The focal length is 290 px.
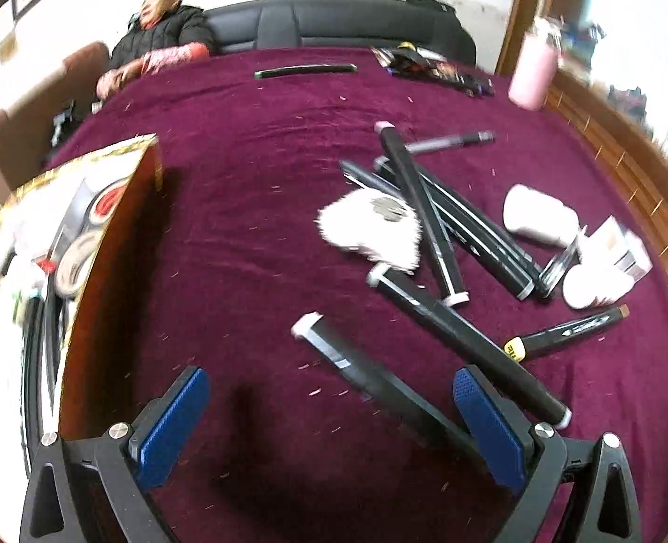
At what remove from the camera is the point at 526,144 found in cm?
28.6

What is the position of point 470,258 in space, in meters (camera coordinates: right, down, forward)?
(0.091, -0.009, 0.176)

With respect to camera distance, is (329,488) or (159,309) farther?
(159,309)

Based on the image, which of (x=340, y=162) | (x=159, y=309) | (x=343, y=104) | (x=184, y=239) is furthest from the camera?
(x=343, y=104)

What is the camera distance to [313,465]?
10.9 cm

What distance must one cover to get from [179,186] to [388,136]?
0.571 feet

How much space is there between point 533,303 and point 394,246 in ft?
0.352

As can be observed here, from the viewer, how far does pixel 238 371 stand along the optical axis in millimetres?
132

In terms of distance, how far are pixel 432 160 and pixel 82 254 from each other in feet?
0.969

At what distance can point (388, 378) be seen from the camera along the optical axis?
0.127 metres

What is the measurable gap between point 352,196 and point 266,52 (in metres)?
0.476

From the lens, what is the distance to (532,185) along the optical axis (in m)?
0.234

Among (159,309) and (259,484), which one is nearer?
(259,484)

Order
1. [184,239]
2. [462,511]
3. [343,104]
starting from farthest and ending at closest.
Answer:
[343,104]
[184,239]
[462,511]

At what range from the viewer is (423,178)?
0.646ft

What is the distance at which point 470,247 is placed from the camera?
174 millimetres

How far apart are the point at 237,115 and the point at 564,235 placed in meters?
0.329

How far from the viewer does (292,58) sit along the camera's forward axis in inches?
15.73

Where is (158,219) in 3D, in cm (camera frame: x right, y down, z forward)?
(-13.2, -4.1, 18.7)

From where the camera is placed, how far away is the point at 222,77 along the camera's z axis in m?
0.353

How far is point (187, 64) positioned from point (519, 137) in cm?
61.7

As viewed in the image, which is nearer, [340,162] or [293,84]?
[340,162]

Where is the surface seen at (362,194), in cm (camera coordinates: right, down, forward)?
(1.7, -4.6, 16.9)
